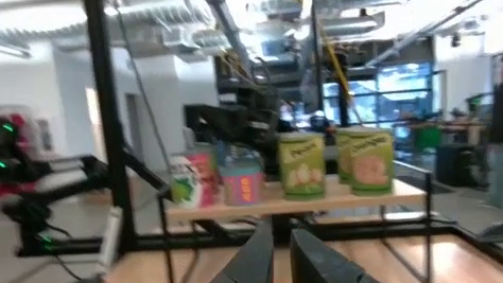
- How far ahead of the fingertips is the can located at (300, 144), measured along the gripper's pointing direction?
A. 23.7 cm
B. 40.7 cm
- B
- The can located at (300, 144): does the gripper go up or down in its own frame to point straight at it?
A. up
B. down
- B
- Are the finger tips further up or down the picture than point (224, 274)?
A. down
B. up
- B
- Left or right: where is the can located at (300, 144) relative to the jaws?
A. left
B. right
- B
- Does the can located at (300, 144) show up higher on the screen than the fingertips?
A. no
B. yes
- B
